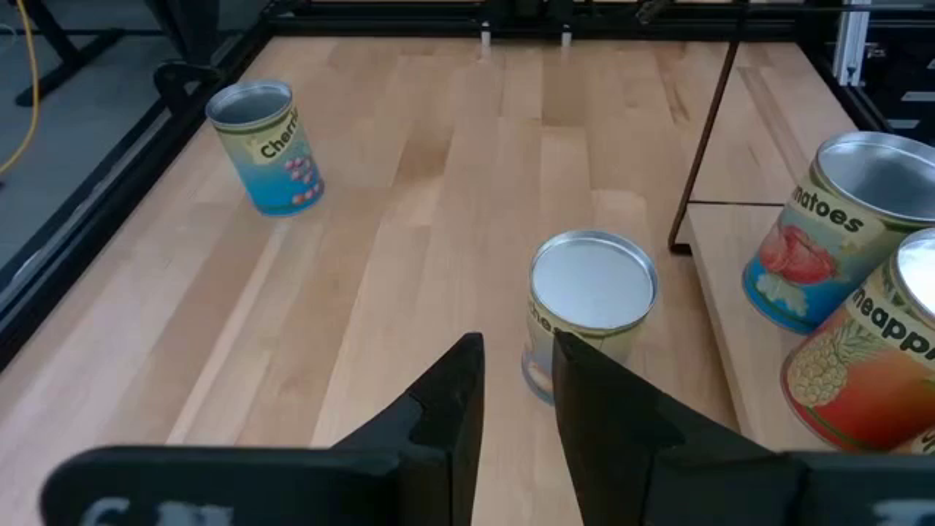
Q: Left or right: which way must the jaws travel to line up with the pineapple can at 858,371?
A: right
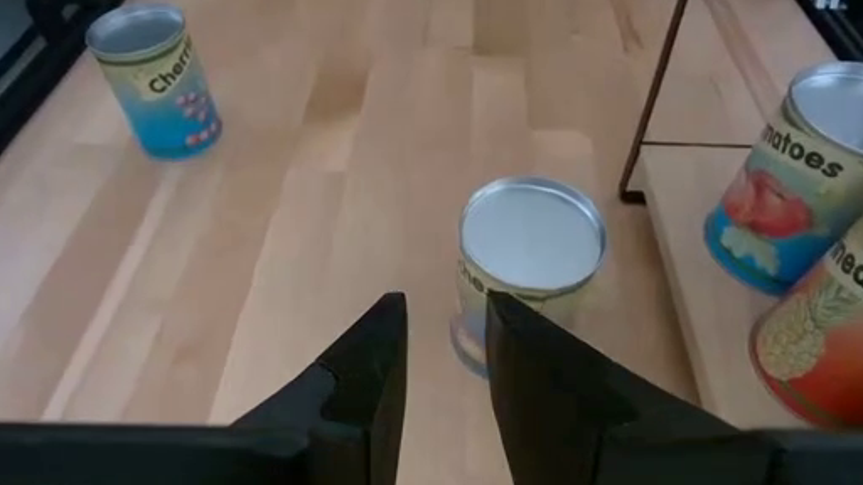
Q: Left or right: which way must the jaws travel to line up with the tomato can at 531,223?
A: right
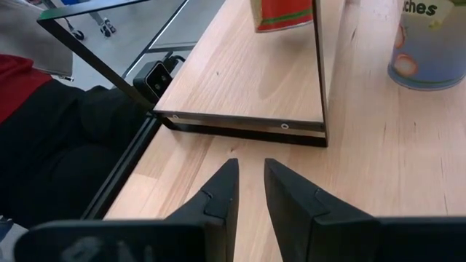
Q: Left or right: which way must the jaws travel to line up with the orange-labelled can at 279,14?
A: right
